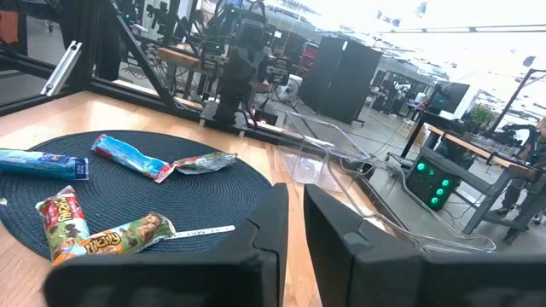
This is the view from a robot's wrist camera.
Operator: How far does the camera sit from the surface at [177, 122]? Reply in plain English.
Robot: That's 0.69 m.
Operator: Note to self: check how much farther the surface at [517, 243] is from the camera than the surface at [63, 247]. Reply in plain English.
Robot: 3.00 m behind.
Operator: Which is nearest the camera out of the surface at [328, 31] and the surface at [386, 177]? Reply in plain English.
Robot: the surface at [386, 177]
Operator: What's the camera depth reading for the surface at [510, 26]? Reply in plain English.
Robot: It's about 4.22 m away.
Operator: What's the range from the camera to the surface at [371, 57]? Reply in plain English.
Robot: That's 4.80 m.
